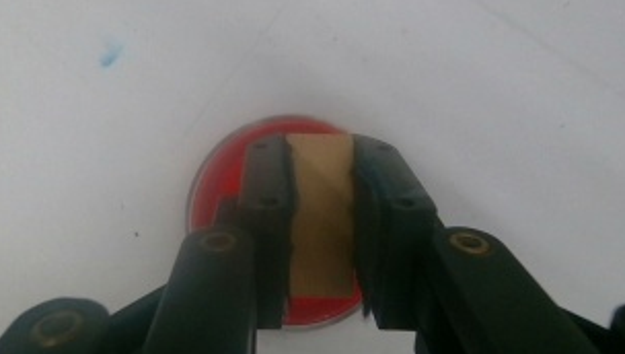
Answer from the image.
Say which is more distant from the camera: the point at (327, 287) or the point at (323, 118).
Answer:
the point at (323, 118)
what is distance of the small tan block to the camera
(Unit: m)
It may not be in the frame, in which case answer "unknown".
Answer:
0.097 meters
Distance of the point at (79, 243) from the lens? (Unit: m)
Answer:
0.168 meters
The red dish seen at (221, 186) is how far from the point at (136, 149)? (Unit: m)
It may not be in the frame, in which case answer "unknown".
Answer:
0.042 meters
